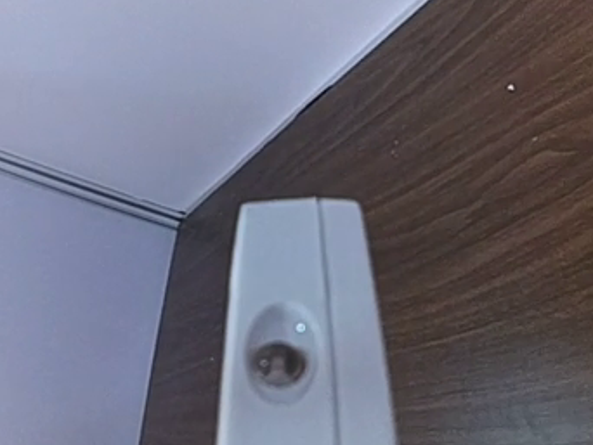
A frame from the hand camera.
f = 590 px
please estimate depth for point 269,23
63.2 cm.
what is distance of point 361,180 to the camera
55.3 cm.
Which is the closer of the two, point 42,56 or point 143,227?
Point 42,56.
